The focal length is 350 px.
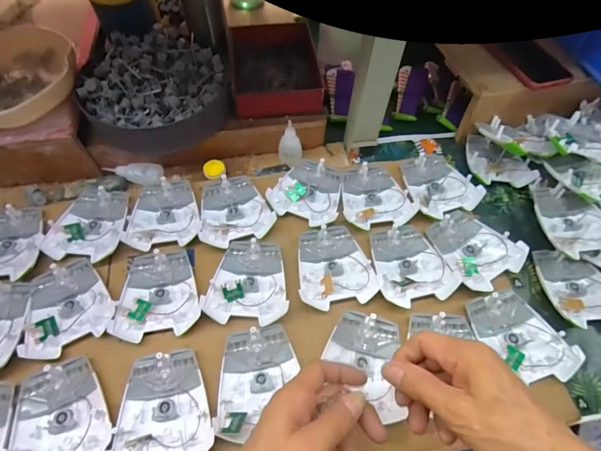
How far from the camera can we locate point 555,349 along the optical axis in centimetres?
40.4

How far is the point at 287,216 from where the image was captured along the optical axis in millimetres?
499

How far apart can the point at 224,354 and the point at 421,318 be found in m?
0.235

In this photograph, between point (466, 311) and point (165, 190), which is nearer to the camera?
point (466, 311)

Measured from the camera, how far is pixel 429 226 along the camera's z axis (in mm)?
495

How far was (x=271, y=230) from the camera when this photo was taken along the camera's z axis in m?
0.485

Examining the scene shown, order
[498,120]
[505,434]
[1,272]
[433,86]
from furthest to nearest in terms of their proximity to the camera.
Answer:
[433,86]
[498,120]
[1,272]
[505,434]

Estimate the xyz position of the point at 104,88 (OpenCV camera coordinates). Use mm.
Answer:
(-275, -193, 498)

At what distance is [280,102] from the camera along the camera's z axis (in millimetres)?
528

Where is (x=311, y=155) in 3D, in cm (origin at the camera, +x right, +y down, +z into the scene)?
(1.7, -11.5, 58.1)

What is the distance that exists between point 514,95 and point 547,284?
0.940 ft

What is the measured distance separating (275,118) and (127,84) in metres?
0.212

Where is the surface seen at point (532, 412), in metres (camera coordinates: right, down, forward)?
(0.152, 0.122, 0.232)

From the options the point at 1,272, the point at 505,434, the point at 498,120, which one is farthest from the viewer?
the point at 498,120

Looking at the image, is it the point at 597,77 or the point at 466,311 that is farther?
the point at 597,77

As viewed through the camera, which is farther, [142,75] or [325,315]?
[142,75]

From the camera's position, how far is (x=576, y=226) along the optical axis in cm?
47.6

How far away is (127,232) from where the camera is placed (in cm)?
46.7

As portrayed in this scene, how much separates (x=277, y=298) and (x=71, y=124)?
363mm

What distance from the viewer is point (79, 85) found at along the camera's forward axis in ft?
1.602

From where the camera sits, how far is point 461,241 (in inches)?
19.08

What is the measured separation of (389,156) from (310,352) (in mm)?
339

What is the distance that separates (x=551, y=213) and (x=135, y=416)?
579mm
